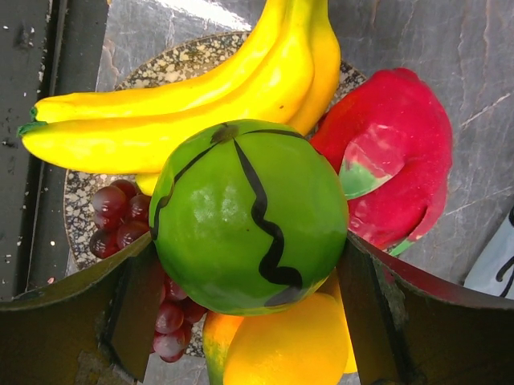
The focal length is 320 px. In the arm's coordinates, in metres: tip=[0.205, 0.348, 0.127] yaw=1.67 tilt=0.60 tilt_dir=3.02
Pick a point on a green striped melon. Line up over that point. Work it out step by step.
Green striped melon: pixel (241, 200)
Going straight down, the gripper lands at: (251, 236)
Offset right in the picture: about -0.008 m
Offset up in the picture: about 0.030 m
Picture right, in the arm's axes = (cos(yaw), sin(yaw)) = (cos(1.67), sin(1.67)) = (-0.099, 0.995)
Picture up, in the arm's axes = (-sin(yaw), cos(yaw)) = (-0.995, -0.099)
Move = offset right * picture right + offset up * picture up = -0.008 * (-0.099, 0.995) + 0.030 * (-0.995, -0.099) = (-0.029, -0.011) m
New position = tip + move = (0.205, 0.348) + (-0.029, -0.011) = (0.176, 0.337) m
Length of the move = sqrt((-0.029)^2 + (-0.011)^2) = 0.031 m
Already lined up (within 0.02 m)? 0.031 >= 0.02, so no
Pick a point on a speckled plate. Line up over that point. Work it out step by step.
Speckled plate: pixel (132, 70)
Going straight down, the gripper lands at: (251, 236)
Offset right in the picture: about -0.069 m
Offset up in the picture: about 0.084 m
Picture right, in the arm's axes = (cos(yaw), sin(yaw)) = (cos(1.67), sin(1.67)) = (-0.099, 0.995)
Picture up, in the arm's axes = (-sin(yaw), cos(yaw)) = (-0.995, -0.099)
Move = offset right * picture right + offset up * picture up = -0.069 * (-0.099, 0.995) + 0.084 * (-0.995, -0.099) = (-0.077, -0.077) m
New position = tip + move = (0.205, 0.348) + (-0.077, -0.077) = (0.128, 0.271) m
Length of the move = sqrt((-0.077)^2 + (-0.077)^2) = 0.109 m
Already lined up (within 0.02 m)? 0.109 >= 0.02, so no
